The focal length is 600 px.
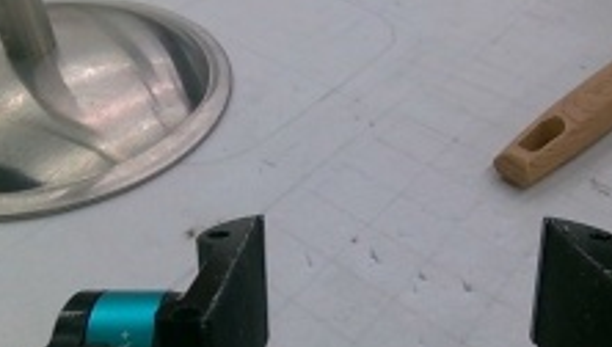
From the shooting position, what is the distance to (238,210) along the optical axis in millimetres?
204

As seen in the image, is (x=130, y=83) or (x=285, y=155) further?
(x=130, y=83)

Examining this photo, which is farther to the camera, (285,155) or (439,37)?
(439,37)

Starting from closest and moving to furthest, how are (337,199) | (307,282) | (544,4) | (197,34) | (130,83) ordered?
1. (307,282)
2. (337,199)
3. (130,83)
4. (197,34)
5. (544,4)

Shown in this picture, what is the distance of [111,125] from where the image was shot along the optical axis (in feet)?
0.763

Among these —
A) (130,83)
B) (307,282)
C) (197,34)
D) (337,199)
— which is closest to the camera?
(307,282)

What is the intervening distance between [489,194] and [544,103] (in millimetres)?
67

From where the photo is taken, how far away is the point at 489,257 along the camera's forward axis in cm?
18.9

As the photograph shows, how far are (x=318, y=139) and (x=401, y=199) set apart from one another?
1.72 inches

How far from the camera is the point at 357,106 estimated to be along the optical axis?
25.0cm

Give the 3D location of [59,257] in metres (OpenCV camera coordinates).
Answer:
(-0.076, 0.026, 0.189)

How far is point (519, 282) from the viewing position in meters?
0.182

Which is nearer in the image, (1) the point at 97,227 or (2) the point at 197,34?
(1) the point at 97,227

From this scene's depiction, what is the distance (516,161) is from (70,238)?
15.2 cm

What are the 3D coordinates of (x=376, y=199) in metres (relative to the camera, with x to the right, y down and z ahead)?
(0.025, 0.009, 0.209)

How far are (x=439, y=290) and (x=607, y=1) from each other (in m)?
0.230

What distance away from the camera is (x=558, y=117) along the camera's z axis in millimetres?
220

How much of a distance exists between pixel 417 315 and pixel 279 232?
0.053 metres

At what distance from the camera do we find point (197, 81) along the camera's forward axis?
258 millimetres

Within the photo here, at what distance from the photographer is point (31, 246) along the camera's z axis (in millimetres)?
193

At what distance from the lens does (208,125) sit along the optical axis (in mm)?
236

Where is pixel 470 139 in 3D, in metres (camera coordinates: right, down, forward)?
(0.065, -0.013, 0.235)

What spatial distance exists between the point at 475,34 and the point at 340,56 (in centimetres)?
7.1
